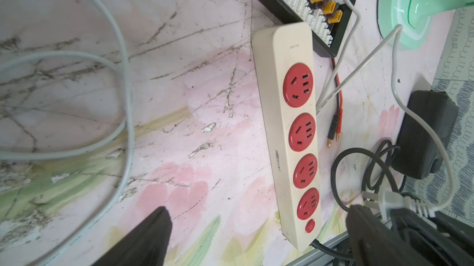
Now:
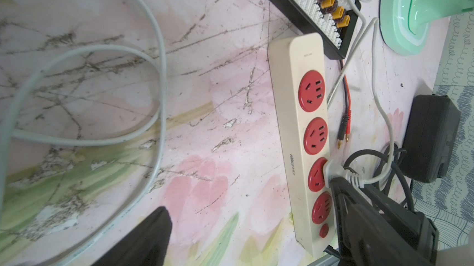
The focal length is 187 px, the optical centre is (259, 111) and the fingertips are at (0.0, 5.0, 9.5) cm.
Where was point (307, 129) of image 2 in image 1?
[293, 126]
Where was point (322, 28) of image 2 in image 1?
[310, 25]
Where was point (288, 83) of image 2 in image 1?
[272, 77]
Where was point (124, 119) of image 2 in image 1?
[86, 129]
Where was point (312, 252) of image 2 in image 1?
[298, 247]
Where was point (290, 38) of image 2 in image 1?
[274, 28]
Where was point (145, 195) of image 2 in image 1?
[115, 204]
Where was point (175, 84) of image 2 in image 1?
[144, 89]
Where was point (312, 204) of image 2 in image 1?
[297, 200]
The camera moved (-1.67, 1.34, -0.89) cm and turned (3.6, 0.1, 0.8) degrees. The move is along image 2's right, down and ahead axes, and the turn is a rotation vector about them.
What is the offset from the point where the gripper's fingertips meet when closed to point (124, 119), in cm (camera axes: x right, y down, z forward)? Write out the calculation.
Same point in image 1: (86, 129)
Lens distortion: small
Without the rotation = (86, 129) rotated by (-3.6, -0.1, -0.8) degrees = (84, 143)
Parallax in x = 84 - 124 = -40 px
Pixels from centre = 84 - 259 = -175 px
Depth = (focal length * move right - pixels from centre * move ahead) / parallax = (187 * (-1.67) - (-175) * (-0.89)) / (-40) = (-312.29 - 155.75) / (-40) = -468.04 / (-40) = 11.7 cm
Right of the camera = (x - centre x) * depth / focal length = (124 - 259) * 11.7 / 187 = -8.4 cm
Down from the camera = (y - centre y) * depth / focal length = (119 - 111) * 11.7 / 187 = 0.5 cm
From the fingertips = (right, down, depth) - fingertips = (-8.4, 0.5, 11.7) - (0.0, 5.0, 9.5) = (-8.4, -4.5, 2.2) cm
Is that point where the fingertips would close? no
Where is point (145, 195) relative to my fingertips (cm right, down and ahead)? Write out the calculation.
Same point in image 1: (115, 204)
Lens distortion: small
Without the rotation = (115, 204) rotated by (-3.6, -0.1, -0.8) degrees = (111, 221)
Parallax in x = 111 - 145 = -34 px
Pixels from centre = 111 - 259 = -148 px
Depth = (focal length * move right - pixels from centre * move ahead) / parallax = (187 * (-1.67) - (-148) * (-0.89)) / (-34) = (-312.29 - 131.72) / (-34) = -444.01 / (-34) = 13.1 cm
Right of the camera ≈ -8.0 cm
Down from the camera ≈ 5.6 cm
From the fingertips = (right, down, depth) - fingertips = (-8.0, 5.6, 13.1) - (0.0, 5.0, 9.5) = (-8.0, 0.6, 3.6) cm
Is that point where the fingertips would close? no
